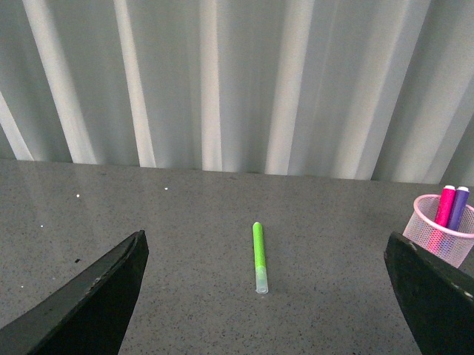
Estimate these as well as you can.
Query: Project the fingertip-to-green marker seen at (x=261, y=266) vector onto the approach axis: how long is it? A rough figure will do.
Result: about 230mm
